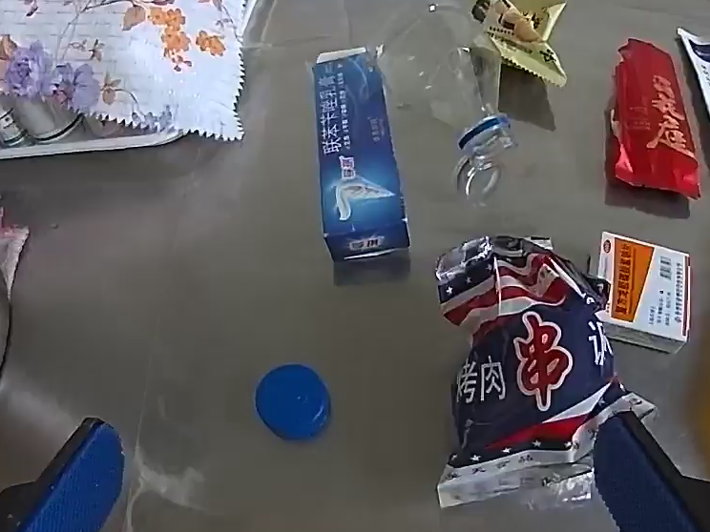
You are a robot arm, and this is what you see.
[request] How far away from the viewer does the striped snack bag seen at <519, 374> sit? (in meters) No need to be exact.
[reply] 0.21 meters
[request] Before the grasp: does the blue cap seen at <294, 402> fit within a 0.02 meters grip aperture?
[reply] no
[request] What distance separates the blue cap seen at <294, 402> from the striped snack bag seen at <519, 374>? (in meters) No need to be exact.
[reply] 0.10 meters
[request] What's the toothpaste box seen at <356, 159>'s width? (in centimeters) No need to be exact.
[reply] 4 centimeters
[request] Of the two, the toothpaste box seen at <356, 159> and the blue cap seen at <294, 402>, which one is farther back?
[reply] the toothpaste box
